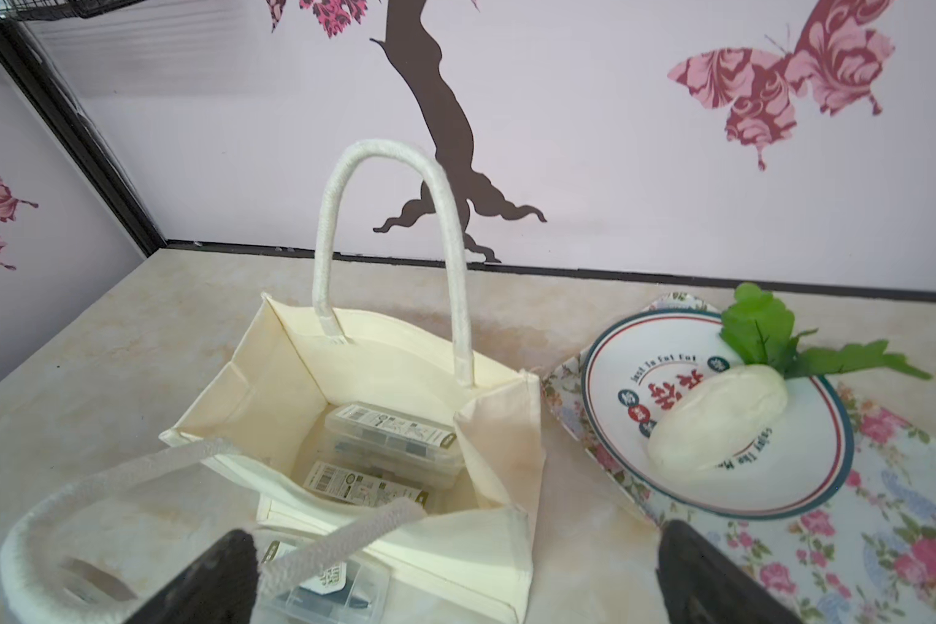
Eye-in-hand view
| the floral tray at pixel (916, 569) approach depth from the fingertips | 12 cm |
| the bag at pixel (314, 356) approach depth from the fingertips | 24 cm |
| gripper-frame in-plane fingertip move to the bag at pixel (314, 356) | 12 cm left / 10 cm down |
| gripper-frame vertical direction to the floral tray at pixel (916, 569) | down |
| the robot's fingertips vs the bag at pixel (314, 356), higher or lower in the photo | lower |
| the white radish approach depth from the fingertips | 19 cm |
